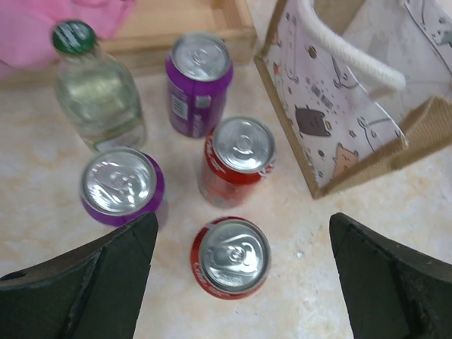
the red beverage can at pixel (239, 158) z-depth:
9.7 inches
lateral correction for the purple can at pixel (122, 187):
Left
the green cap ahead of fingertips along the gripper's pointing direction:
4.3 inches
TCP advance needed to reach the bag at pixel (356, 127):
5.4 inches
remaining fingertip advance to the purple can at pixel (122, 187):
2.2 inches
